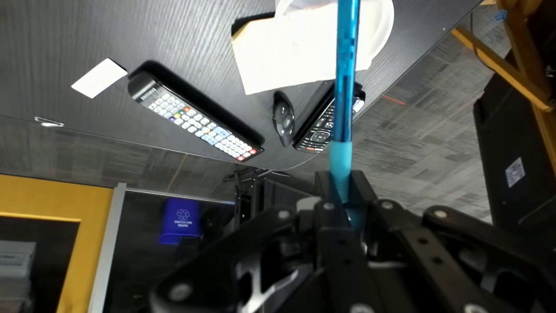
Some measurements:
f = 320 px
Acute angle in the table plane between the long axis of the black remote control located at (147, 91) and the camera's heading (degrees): 33
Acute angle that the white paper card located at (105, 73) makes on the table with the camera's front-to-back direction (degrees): 62
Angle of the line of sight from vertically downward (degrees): 56
